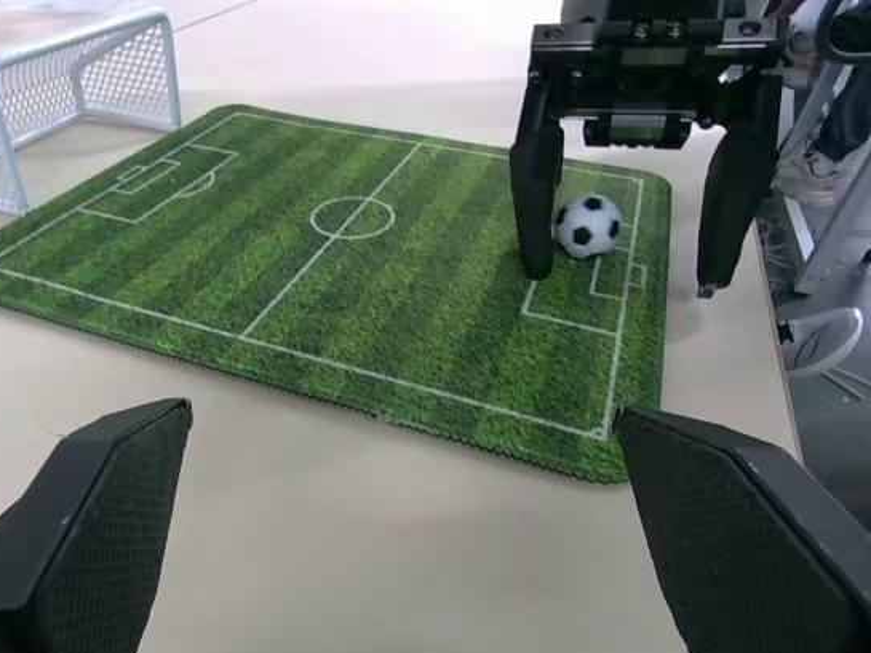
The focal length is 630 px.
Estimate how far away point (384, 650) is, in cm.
11.9
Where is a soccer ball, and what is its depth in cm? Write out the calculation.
Pixel: (587, 224)
Edge pixels: (583, 197), (593, 256)
Apparent span = sqrt((593 - 583)^2 + (256 - 197)^2) = 60 px
True span ≈ 2.1 cm
Distance = focal length * true span / apparent span = 630 * 2.1 / 60 = 22.1 cm
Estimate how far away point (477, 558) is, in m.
0.134
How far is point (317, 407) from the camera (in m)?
0.168
